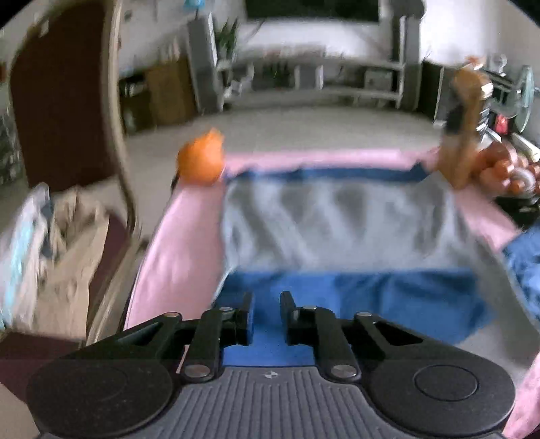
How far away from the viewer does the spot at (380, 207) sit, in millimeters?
Approx. 378 millimeters
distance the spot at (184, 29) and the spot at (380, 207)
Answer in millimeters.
Approx. 2368 millimeters
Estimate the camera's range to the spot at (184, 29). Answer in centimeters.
Approx. 156.2 centimeters
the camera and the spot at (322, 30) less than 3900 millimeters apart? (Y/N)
Y
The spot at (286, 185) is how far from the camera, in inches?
Approx. 17.2 inches
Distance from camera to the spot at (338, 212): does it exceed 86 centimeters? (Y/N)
N
